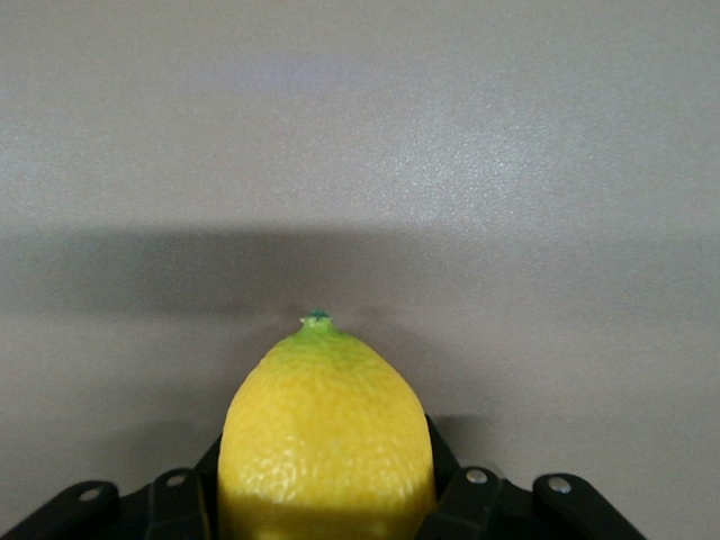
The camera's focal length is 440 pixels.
- Checking: how far is the spot at (523, 143) from my camera right now? [mm] A rough figure will do.
- 139 mm
- What depth would a depth sensor at the camera report for the spot at (345, 62)? [mm] A rough figure will do.
- 136 mm
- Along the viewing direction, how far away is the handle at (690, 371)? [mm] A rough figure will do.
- can't see any handle
- Locate the lemon with one point.
- (327, 433)
